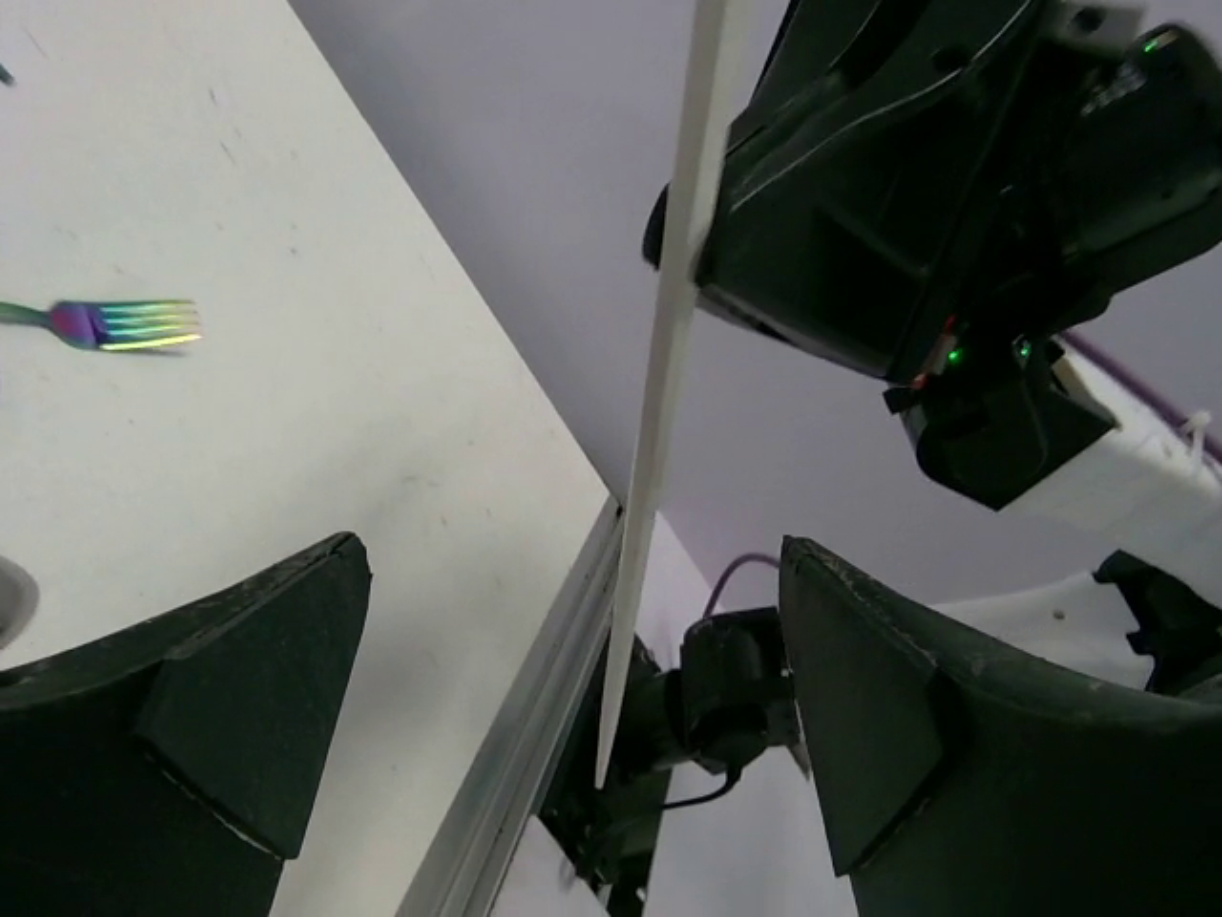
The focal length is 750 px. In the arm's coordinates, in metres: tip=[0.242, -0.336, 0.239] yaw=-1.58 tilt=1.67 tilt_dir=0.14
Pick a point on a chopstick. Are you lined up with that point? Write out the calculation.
Chopstick: pixel (669, 344)
Going straight down, the gripper lands at: (3, 831)
Offset right in the image ~ -0.024 m, ignoring height (the point only appears right of the landing spot because of the viewpoint)
Offset up in the image ~ 0.010 m
Image right, in the arm's axes = (cos(yaw), sin(yaw)) = (cos(-1.58), sin(-1.58)) = (-0.009, -1.000)
Image up, in the arm's axes = (-sin(yaw), cos(yaw)) = (1.000, -0.009)
Move = offset right * image right + offset up * image up = -0.024 * (-0.009, -1.000) + 0.010 * (1.000, -0.009) = (0.010, 0.024) m
Target = tip + move = (0.242, -0.336) + (0.010, 0.024) = (0.252, -0.312) m
Length of the move = sqrt(0.010**2 + 0.024**2) = 0.026 m
Lined up (within 0.02 m)? 0.026 >= 0.02, so no
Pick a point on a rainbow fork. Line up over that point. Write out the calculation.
Rainbow fork: pixel (115, 325)
Going straight down, the gripper lands at: (3, 831)
Offset right in the image ~ -0.077 m, ignoring height (the point only appears right of the landing spot because of the viewpoint)
Offset up in the image ~ 0.195 m
Image right, in the arm's axes = (cos(yaw), sin(yaw)) = (cos(-1.58), sin(-1.58)) = (-0.009, -1.000)
Image up, in the arm's axes = (-sin(yaw), cos(yaw)) = (1.000, -0.009)
Move = offset right * image right + offset up * image up = -0.077 * (-0.009, -1.000) + 0.195 * (1.000, -0.009) = (0.196, 0.075) m
Target = tip + move = (0.242, -0.336) + (0.196, 0.075) = (0.438, -0.261) m
Length of the move = sqrt(0.196**2 + 0.075**2) = 0.210 m
Lined up to begin with (within 0.02 m)? 0.210 >= 0.02, so no
